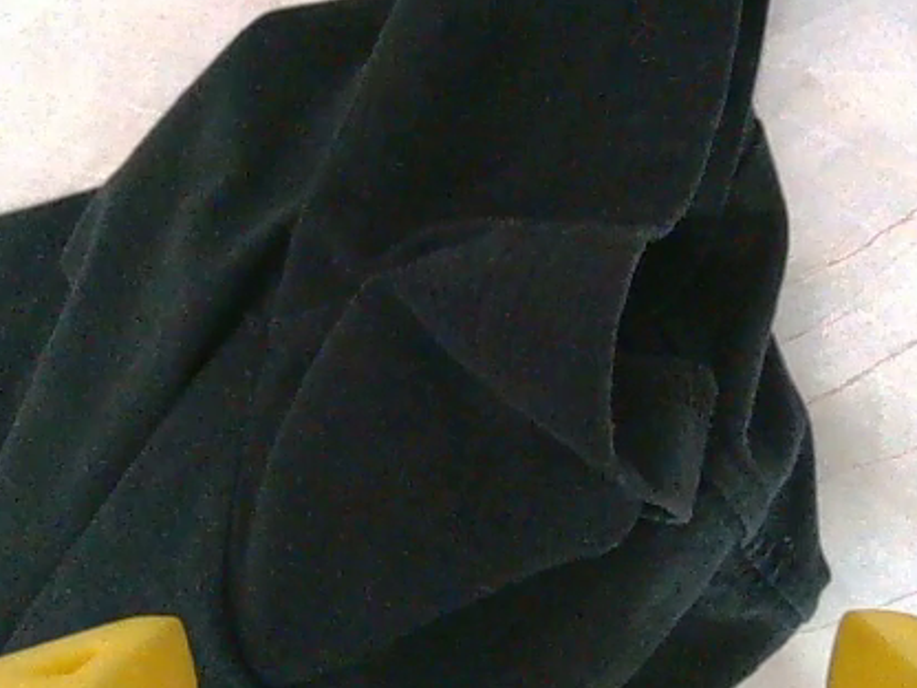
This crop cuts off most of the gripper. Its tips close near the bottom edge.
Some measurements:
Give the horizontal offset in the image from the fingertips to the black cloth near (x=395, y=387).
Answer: 20 mm to the left
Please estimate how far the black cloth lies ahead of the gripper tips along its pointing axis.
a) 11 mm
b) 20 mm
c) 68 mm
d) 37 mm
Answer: c) 68 mm
